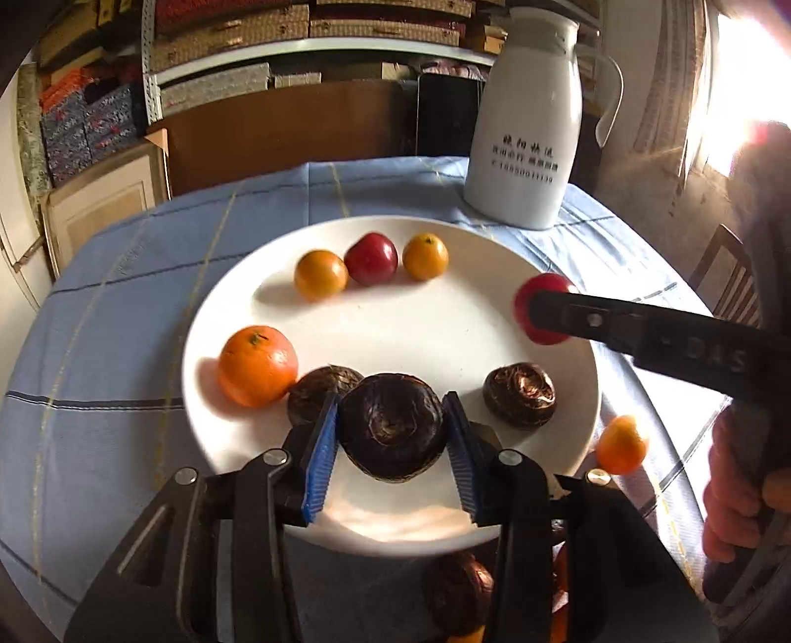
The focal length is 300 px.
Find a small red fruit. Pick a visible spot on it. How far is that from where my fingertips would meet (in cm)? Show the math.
Where the fingertips would meet: at (390, 405), depth ≈ 13.1 cm
Small red fruit: at (372, 259), depth ≈ 21.5 cm
Ahead = object depth - fingertip depth = 21.5 - 13.1 = 8.4 cm
Right of the fingertips ≈ -1.4 cm
Down from the fingertips ≈ -8.2 cm
Straight-line distance = sqrt(ahead^2 + right^2 + down^2) = sqrt(8.4^2 + (-1.4)^2 + (-8.2)^2) = 11.8 cm
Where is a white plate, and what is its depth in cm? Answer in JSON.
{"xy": [449, 329], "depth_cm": 21.0}
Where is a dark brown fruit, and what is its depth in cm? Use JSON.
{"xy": [391, 432], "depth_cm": 9.7}
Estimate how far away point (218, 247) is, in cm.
28.4
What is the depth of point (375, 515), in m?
0.115
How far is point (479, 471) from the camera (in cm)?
7.3
